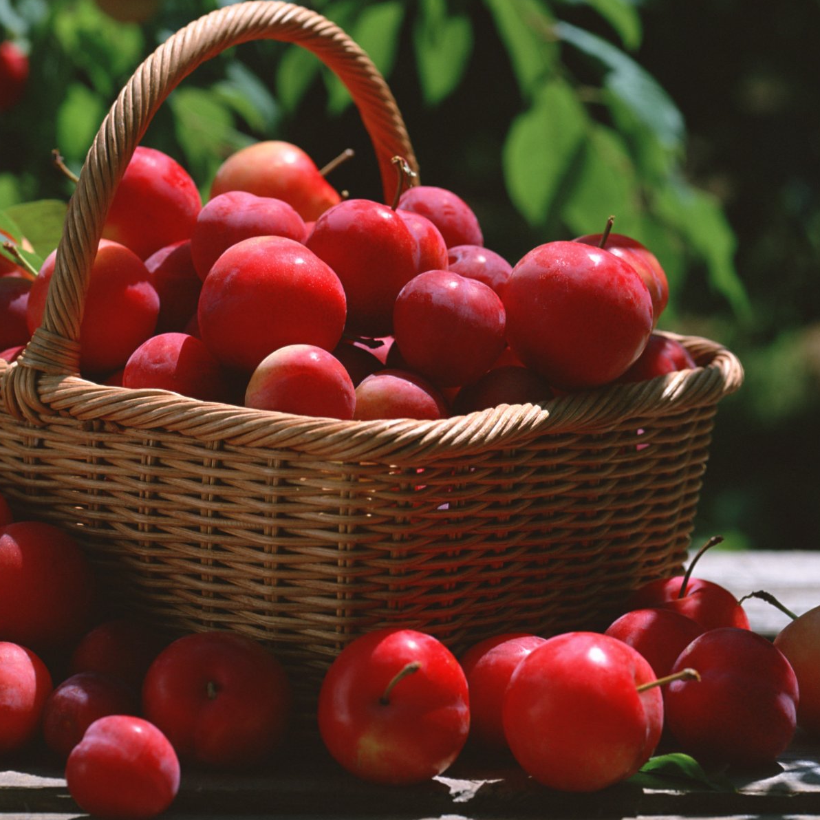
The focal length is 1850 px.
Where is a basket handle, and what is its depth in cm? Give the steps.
Pixel: (135, 123)
Edge pixels: (5, 393), (333, 24)
Size in pixels = √((333 - 5)² + (393 - 24)²) = 494 px
Real size ≈ 16.7 cm
Distance = focal length × real size / size in pixels = 1850 × 16.7 / 494 = 62.5 cm
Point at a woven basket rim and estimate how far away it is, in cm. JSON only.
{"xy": [314, 426], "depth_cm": 56.3}
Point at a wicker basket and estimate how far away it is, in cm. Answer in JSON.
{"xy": [269, 472], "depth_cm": 57.6}
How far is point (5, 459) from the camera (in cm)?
64.3
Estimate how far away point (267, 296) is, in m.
0.608
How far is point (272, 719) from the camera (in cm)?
56.7
